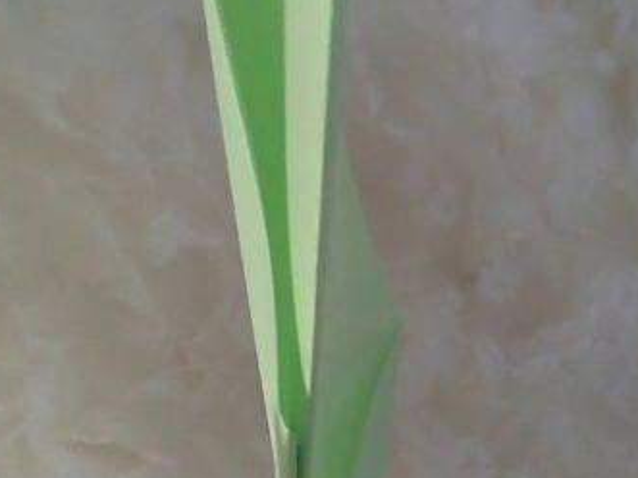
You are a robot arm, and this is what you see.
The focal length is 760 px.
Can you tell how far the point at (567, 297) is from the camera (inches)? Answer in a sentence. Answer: The camera is separated from the point at (567, 297) by 13.0 in.
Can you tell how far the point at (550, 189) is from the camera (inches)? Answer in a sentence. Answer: The camera is separated from the point at (550, 189) by 12.8 in.
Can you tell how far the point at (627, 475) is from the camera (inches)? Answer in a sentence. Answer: The camera is separated from the point at (627, 475) by 14.2 in.
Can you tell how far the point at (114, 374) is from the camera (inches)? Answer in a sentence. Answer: The camera is separated from the point at (114, 374) by 7.9 in.
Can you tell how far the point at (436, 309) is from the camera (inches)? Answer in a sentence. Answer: The camera is separated from the point at (436, 309) by 11.0 in.
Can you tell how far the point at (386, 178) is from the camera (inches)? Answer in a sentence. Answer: The camera is separated from the point at (386, 178) by 10.5 in.
